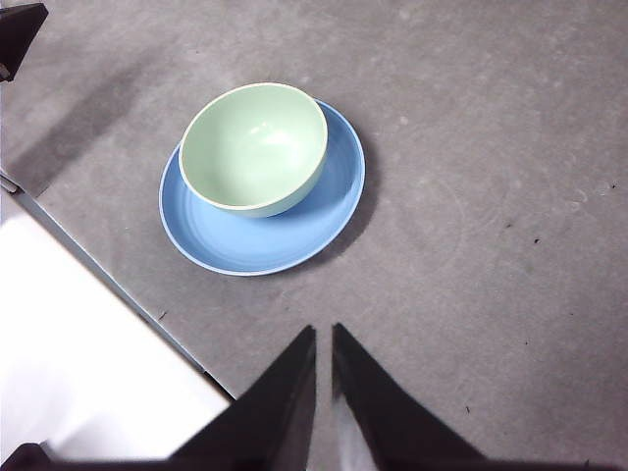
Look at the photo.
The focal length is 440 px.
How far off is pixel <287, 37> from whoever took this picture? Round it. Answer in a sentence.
The distance between the lens and pixel <287, 37> is 53 cm.
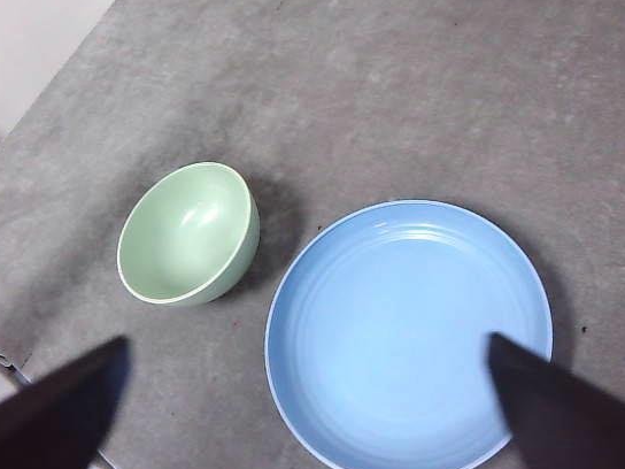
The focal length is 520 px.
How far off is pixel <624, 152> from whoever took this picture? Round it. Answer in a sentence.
The distance between the lens and pixel <624, 152> is 38 cm.
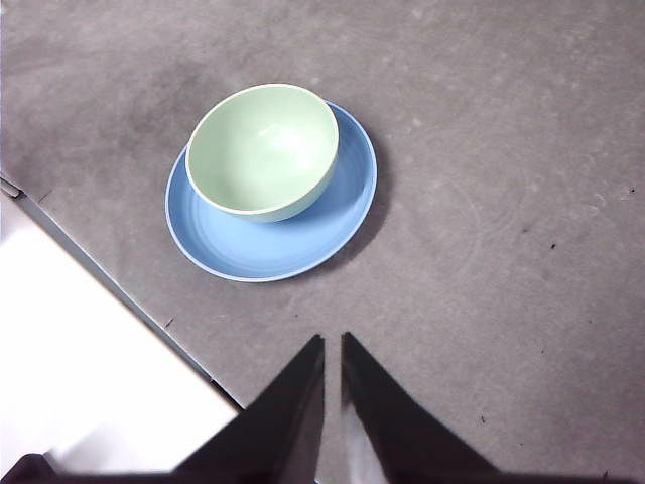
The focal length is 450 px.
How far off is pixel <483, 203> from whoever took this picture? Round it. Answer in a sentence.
The distance between the lens and pixel <483, 203> is 39 cm.
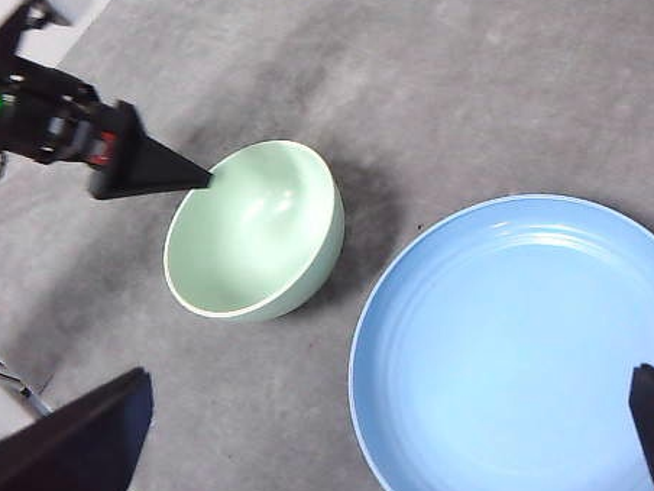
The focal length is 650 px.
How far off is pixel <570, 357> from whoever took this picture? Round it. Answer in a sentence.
The distance between the lens and pixel <570, 357> is 35 cm.
